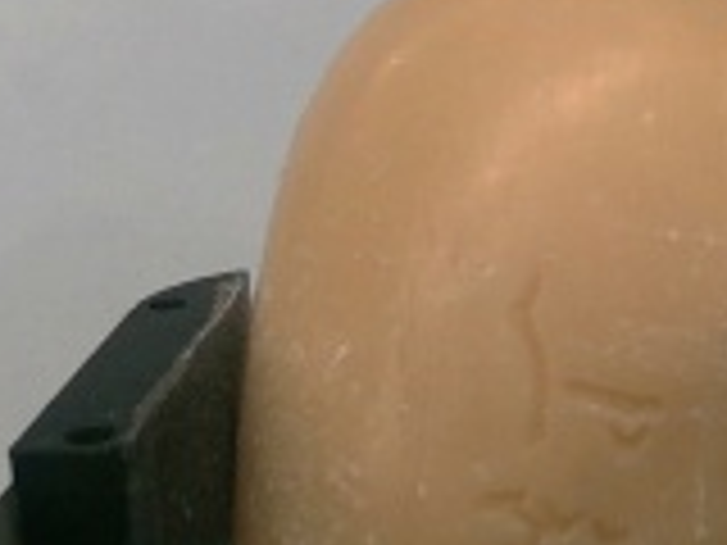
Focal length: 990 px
I'd like the distance from the camera to the point at [29, 174]. Use a full sentence.
From the lens, the point at [29, 174] is about 7.3 in away.
What's the distance from my viewpoint to the point at [438, 342]? Use a full sentence.
The point at [438, 342] lies at roughly 3.1 in from the camera.
I'd like to know which is nearer the camera: the point at [670, 538] or the point at [320, 38]. Use a full sentence.
Looking at the point at [670, 538] and the point at [320, 38], the camera sits closer to the point at [670, 538].
What depth would a depth sensor at the camera report for the point at [265, 120]? Use a full sentence.
The distance between the camera and the point at [265, 120] comes out to 7.3 in.
Tell me the distance from the camera to the point at [379, 161]. Use a full sentence.
Seen from the camera, the point at [379, 161] lies at a depth of 3.4 in.
